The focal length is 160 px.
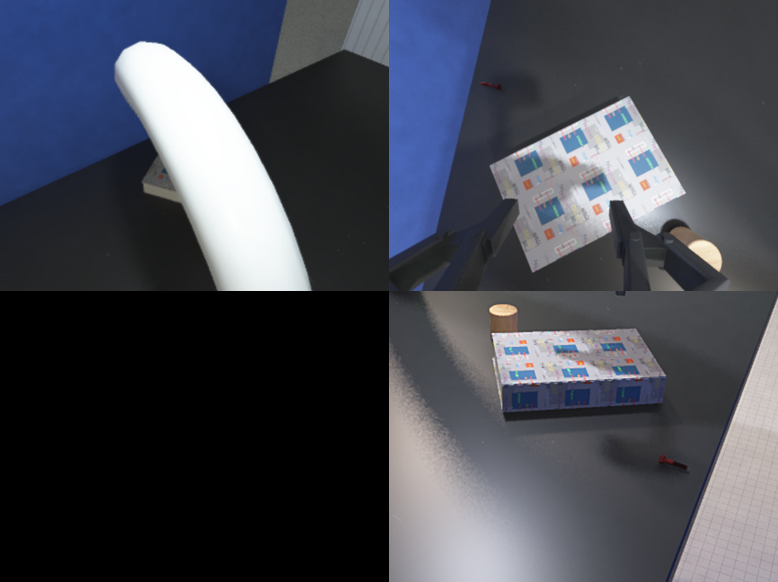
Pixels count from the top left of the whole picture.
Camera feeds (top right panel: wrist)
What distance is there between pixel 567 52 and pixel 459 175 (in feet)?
0.745

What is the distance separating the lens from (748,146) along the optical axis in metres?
0.202

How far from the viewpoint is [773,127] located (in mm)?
203

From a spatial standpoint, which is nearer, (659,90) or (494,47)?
(659,90)

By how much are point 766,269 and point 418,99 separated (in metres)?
0.790

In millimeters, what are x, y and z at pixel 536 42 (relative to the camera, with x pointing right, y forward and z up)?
(-70, 241, 154)

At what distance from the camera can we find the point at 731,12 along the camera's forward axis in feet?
0.753

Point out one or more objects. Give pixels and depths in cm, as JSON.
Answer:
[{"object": "bolt", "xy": [496, 85], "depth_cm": 22.6}, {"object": "cylinder", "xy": [699, 246], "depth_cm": 15.5}, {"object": "book", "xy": [584, 181], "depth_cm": 17.5}]

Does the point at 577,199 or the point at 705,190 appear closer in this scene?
the point at 577,199

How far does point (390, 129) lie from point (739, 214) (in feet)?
2.369

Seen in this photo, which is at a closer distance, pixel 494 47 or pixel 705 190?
pixel 705 190

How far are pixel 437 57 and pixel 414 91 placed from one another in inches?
5.33

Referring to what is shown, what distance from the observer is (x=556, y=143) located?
183mm

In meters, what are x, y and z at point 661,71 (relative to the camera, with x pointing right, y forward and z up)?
(0.110, 0.223, 0.104)

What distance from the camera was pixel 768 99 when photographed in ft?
0.684

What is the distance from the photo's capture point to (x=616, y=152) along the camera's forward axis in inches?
6.98

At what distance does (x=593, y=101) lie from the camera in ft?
0.731

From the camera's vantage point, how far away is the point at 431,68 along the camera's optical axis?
1.624 ft
